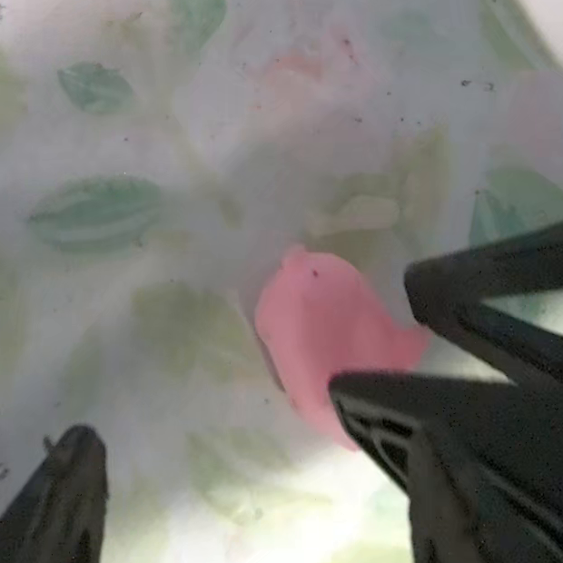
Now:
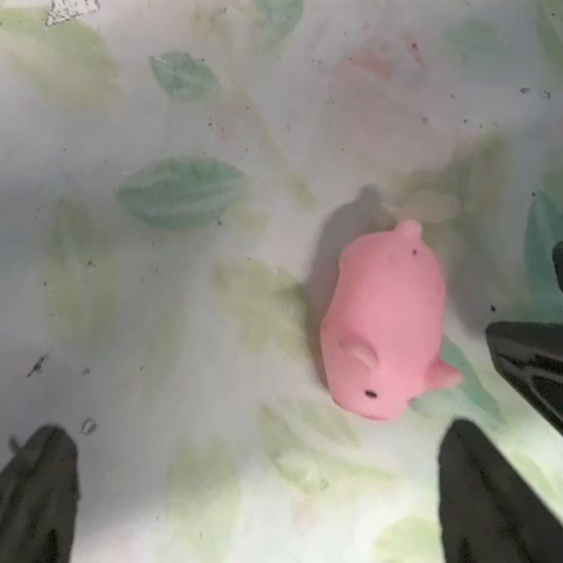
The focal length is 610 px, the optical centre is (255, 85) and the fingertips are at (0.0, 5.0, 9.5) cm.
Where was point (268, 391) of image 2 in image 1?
[196, 421]
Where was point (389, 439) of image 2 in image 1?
[327, 463]
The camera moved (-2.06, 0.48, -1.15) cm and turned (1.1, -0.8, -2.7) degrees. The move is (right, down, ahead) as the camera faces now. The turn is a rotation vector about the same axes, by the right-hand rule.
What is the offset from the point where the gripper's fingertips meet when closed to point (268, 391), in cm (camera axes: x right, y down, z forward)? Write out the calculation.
Same point in image 1: (196, 421)
Lens distortion: small
Without the rotation = (196, 421) rotated by (-1.1, 0.8, 2.7) degrees = (188, 433)
Shift in x = 188 − 268 = -80 px
Pixels from centre = 188 − 255 = -67 px
Depth = (focal length × move right − pixels from centre × move ahead) / shift = (610 × (-2.06) − (-67) × (-1.15)) / (-80) = (-1256.6 − 77.05) / (-80) = -1333.65 / (-80) = 16.7 cm
Right of the camera ≈ 0.4 cm
Down from the camera ≈ 7.8 cm
From the fingertips = (right, down, depth) − fingertips = (0.4, 7.8, 16.7) − (0.0, 5.0, 9.5) = (0.4, 2.8, 7.2) cm
If I closed now, would that point be between the fingertips? no
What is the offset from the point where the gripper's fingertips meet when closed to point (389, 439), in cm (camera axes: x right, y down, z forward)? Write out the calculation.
Same point in image 1: (327, 463)
Lens distortion: small
Without the rotation = (327, 463) rotated by (-1.1, 0.8, 2.7) degrees = (318, 483)
Shift in x = 318 − 389 = -71 px
Pixels from centre = 318 − 255 = 63 px
Depth = (focal length × move right − pixels from centre × move ahead) / shift = (610 × (-2.06) − 63 × (-1.15)) / (-71) = (-1256.6 − (-72.45)) / (-71) = -1184.15 / (-71) = 16.7 cm
Right of the camera ≈ 3.7 cm
Down from the camera ≈ 9.0 cm
From the fingertips = (right, down, depth) − fingertips = (3.7, 9.0, 16.7) − (0.0, 5.0, 9.5) = (3.7, 4.0, 7.2) cm
If I closed now, would that point be between the fingertips? no
